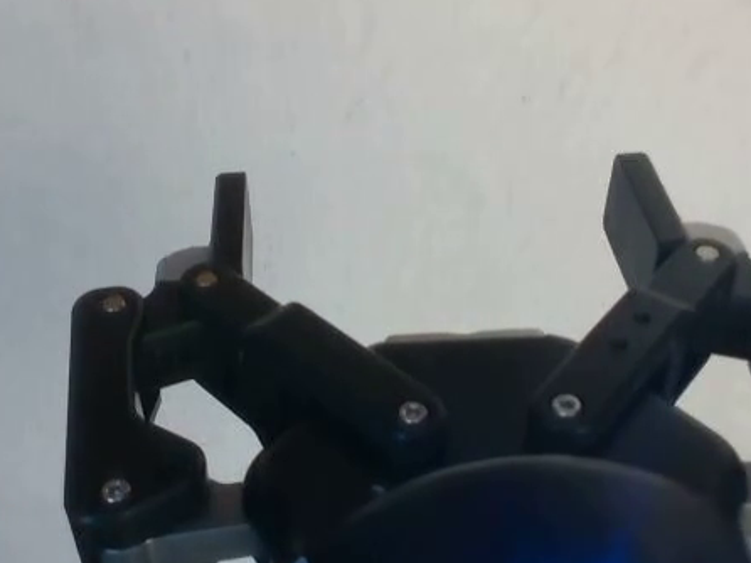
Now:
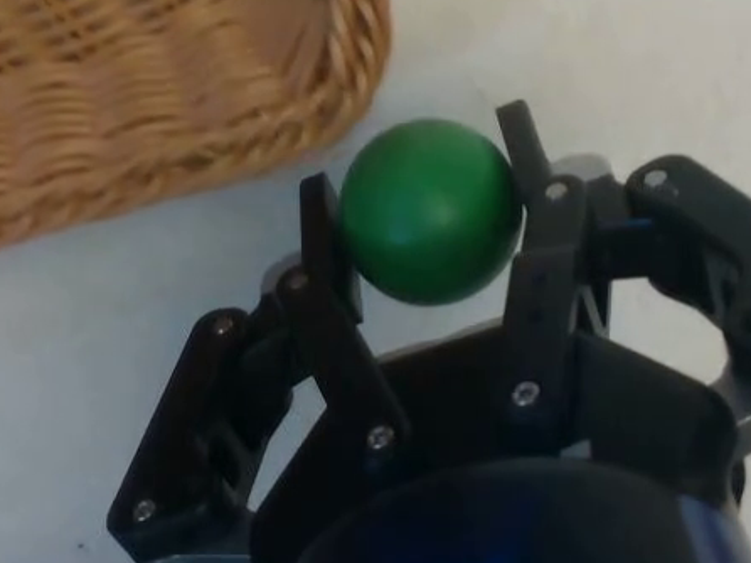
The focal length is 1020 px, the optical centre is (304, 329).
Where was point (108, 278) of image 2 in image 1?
out of view
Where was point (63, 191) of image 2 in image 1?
out of view
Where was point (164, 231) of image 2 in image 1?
out of view
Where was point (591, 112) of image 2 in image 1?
out of view
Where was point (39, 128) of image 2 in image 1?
out of view
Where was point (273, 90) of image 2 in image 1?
out of view
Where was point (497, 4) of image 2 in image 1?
out of view
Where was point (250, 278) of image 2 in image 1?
out of view
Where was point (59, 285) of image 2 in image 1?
out of view
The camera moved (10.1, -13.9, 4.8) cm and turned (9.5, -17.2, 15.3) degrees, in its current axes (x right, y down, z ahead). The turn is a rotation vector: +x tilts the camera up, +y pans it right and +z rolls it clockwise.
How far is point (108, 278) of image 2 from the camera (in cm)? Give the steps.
Match in image 1: out of view, so can't triangulate
Estimated depth ~ 34.2 cm
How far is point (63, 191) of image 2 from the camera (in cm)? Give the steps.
Match in image 1: out of view, so can't triangulate
Estimated depth ~ 25.6 cm
